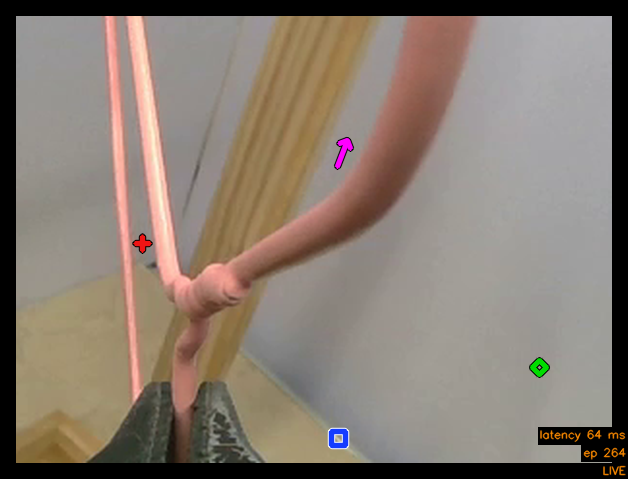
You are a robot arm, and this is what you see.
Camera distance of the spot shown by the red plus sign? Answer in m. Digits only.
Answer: 0.925
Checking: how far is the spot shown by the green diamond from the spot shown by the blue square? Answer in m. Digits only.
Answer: 0.231
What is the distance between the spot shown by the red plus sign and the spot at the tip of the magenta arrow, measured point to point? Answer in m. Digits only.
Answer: 0.305
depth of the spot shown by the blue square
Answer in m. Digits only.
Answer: 0.818
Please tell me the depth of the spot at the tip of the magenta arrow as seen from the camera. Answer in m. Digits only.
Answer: 0.779
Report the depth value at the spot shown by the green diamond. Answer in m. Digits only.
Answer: 0.712
